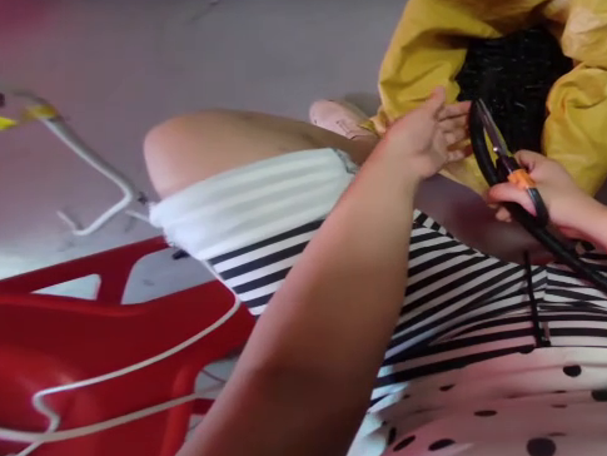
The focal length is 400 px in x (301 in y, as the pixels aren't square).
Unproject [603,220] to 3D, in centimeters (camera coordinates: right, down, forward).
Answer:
(22.5, -0.1, 27.2)

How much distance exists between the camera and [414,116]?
385mm

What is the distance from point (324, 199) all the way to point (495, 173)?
0.159 m

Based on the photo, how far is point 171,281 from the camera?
108.6 cm

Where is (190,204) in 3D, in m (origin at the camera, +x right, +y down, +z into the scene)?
(-0.079, -0.027, 0.410)

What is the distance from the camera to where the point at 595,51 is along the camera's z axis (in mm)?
460

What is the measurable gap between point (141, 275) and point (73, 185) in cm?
28.3

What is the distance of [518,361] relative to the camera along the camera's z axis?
0.265m

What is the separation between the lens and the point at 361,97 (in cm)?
85.3

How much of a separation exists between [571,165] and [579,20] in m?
0.292

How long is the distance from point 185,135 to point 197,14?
0.763 m

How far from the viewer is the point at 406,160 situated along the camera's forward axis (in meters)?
0.373

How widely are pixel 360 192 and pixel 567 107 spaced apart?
0.401 m

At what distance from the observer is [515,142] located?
0.633m

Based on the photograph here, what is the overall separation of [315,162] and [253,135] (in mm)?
55

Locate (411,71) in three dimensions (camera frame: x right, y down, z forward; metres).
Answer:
(0.130, -0.305, 0.584)

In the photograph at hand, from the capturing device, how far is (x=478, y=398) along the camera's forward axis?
0.263 meters

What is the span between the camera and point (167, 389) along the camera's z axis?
556 millimetres
